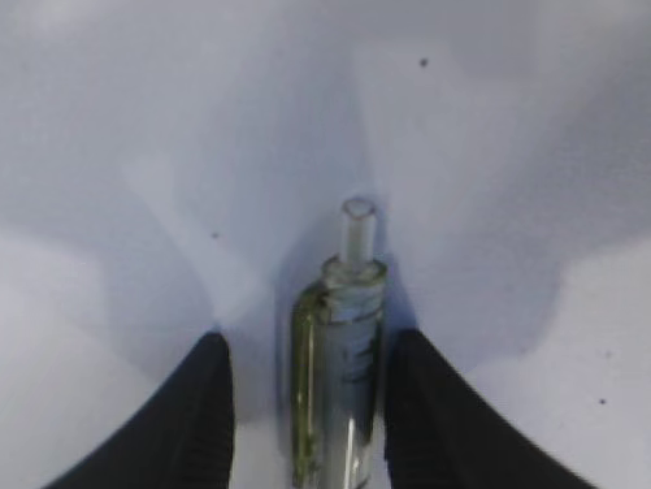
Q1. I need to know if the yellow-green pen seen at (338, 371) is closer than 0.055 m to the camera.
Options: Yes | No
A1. No

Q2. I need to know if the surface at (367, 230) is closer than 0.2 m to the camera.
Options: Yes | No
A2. Yes

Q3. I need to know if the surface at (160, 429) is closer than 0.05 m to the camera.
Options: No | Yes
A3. No

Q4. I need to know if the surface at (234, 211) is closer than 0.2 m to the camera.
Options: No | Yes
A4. Yes

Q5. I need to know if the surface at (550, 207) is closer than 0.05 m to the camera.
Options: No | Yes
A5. No

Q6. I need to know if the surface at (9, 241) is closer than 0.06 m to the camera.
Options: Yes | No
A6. No

